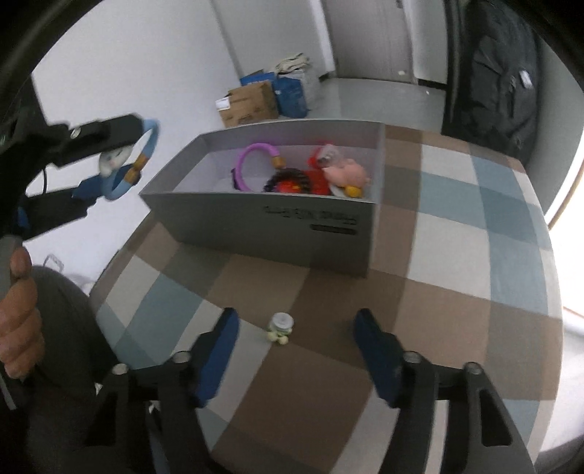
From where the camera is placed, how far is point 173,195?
5.15 inches

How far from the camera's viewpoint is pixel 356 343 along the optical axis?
10.5 cm

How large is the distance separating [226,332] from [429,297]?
11.4cm

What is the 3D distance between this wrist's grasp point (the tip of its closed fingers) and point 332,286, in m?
0.03

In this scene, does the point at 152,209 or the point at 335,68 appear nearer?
the point at 152,209

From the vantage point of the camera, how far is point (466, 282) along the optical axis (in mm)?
116

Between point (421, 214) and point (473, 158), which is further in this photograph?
point (473, 158)

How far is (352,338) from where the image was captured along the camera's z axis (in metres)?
0.12

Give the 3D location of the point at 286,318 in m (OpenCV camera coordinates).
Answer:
(-0.006, 0.037, 0.123)

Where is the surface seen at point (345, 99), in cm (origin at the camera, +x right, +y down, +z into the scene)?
(35.3, -115.2, 137.5)

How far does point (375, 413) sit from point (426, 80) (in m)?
2.52

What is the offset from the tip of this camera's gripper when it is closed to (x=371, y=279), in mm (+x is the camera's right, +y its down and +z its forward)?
(44, -21, 6)

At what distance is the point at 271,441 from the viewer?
8.8 cm

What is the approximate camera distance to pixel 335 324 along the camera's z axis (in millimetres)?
123

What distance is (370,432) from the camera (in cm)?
8.3

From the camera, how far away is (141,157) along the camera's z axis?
4.74 inches

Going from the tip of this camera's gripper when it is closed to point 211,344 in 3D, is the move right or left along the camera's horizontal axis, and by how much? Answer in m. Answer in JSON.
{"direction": "left", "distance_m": 0.035}

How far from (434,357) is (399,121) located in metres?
1.38

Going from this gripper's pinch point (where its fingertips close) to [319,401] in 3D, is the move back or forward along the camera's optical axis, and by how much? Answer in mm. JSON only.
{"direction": "back", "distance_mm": 30}

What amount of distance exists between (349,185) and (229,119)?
1.09 metres

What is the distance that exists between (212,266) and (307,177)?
10.2 centimetres

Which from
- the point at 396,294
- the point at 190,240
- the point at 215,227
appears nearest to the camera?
the point at 396,294

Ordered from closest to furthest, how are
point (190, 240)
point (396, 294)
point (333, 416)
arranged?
1. point (333, 416)
2. point (396, 294)
3. point (190, 240)

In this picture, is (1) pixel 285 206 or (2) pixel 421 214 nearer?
(1) pixel 285 206

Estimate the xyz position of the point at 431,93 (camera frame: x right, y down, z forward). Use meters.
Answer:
(1.183, -1.415, 1.351)

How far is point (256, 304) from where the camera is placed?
141 millimetres

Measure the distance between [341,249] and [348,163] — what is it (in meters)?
0.07
